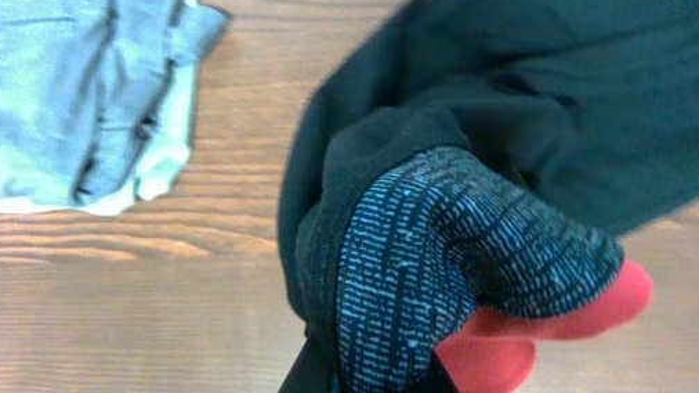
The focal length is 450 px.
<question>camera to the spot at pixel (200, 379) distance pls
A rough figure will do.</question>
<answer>33 centimeters</answer>
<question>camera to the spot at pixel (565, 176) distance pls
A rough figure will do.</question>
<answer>31 centimeters</answer>
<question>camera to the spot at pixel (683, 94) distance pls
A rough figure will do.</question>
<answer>31 centimeters</answer>
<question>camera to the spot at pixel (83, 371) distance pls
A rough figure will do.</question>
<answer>35 centimeters</answer>
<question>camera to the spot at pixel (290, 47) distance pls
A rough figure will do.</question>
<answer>38 centimeters</answer>
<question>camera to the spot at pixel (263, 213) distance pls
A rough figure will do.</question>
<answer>35 centimeters</answer>
